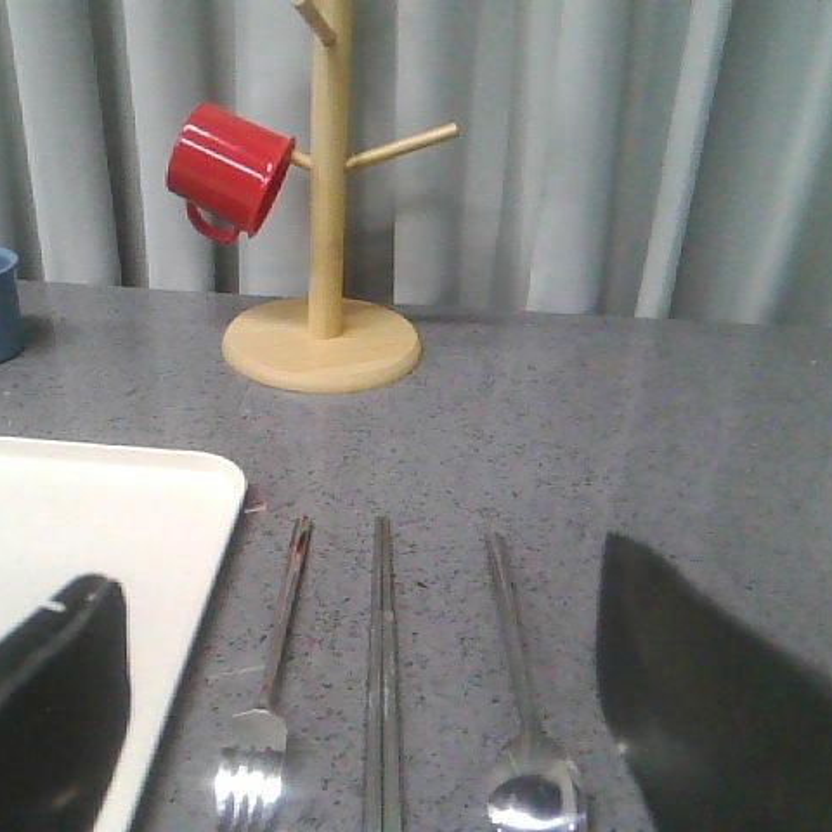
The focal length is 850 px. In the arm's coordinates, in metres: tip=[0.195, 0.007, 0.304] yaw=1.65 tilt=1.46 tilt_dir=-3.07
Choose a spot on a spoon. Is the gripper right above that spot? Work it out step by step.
Spoon: pixel (536, 796)
Where the gripper would land: below the image
Gap right in the image ~ 0.060 m
Gap up in the image ~ 0.124 m
Image right, in the arm's axes = (cos(yaw), sin(yaw)) = (cos(1.65), sin(1.65)) = (-0.079, 0.997)
Image up, in the arm's axes = (-sin(yaw), cos(yaw)) = (-0.997, -0.079)
Move = gap right * image right + gap up * image up = 0.060 * (-0.079, 0.997) + 0.124 * (-0.997, -0.079) = (-0.128, 0.050) m
New position = tip + move = (0.195, 0.007) + (-0.128, 0.050) = (0.067, 0.057) m
Distance to move = sqrt((-0.128)**2 + 0.050**2) = 0.137 m
Lined up (within 0.02 m)? 0.137 >= 0.02, so no
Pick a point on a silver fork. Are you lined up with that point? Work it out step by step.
Silver fork: pixel (250, 763)
Where the gripper would land: below the image
Gap right in the image ~ -0.045 m
Gap up in the image ~ 0.133 m
Image right, in the arm's axes = (cos(yaw), sin(yaw)) = (cos(1.65), sin(1.65)) = (-0.079, 0.997)
Image up, in the arm's axes = (-sin(yaw), cos(yaw)) = (-0.997, -0.079)
Move = gap right * image right + gap up * image up = -0.045 * (-0.079, 0.997) + 0.133 * (-0.997, -0.079) = (-0.129, -0.055) m
New position = tip + move = (0.195, 0.007) + (-0.129, -0.055) = (0.066, -0.048) m
Distance to move = sqrt((-0.129)**2 + (-0.055)**2) = 0.140 m
Lined up (within 0.02 m)? 0.140 >= 0.02, so no
